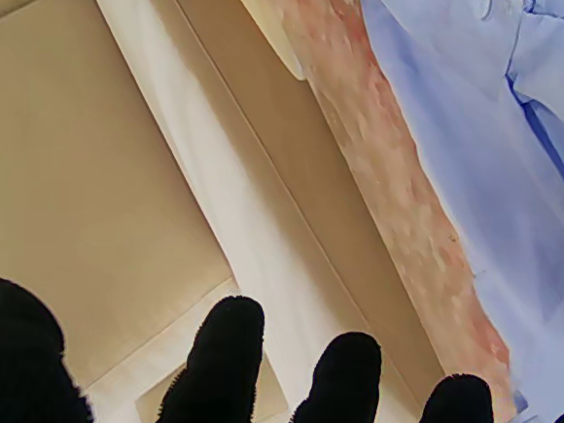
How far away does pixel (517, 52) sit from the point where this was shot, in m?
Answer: It's roughly 0.227 m from the lens.
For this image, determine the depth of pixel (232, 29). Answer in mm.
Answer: That's 559 mm.
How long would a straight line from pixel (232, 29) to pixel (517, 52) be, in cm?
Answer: My estimate is 38.2 cm.
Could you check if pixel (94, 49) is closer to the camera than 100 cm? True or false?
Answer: True
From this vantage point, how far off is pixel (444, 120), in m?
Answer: The depth is 0.292 m.
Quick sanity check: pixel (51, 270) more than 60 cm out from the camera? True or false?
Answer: False
